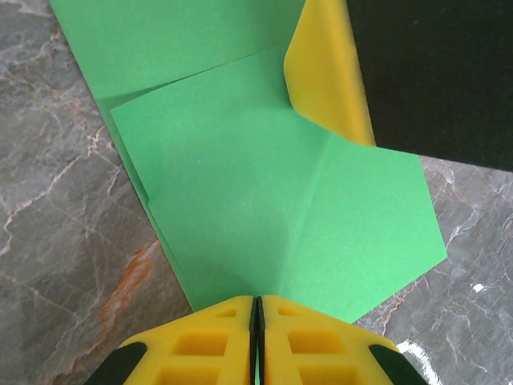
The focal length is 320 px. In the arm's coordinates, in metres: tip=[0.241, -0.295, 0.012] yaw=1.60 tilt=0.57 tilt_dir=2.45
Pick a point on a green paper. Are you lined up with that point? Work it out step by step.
Green paper: pixel (266, 204)
Where the gripper would land: (253, 307)
Error right in the image: about 0.005 m
Error up in the image: about 0.032 m
Image right, in the arm's axes = (cos(yaw), sin(yaw)) = (cos(1.60), sin(1.60)) = (-0.029, 1.000)
Image up, in the arm's axes = (-sin(yaw), cos(yaw)) = (-1.000, -0.029)
Move = error right * image right + error up * image up = 0.005 * (-0.029, 1.000) + 0.032 * (-1.000, -0.029) = (-0.032, 0.004) m
Goal = tip + move = (0.241, -0.295) + (-0.032, 0.004) = (0.209, -0.291) m
Length of the move = sqrt((-0.032)^2 + 0.004^2) = 0.032 m
Lined up (within 0.02 m)? 0.032 >= 0.02, so no
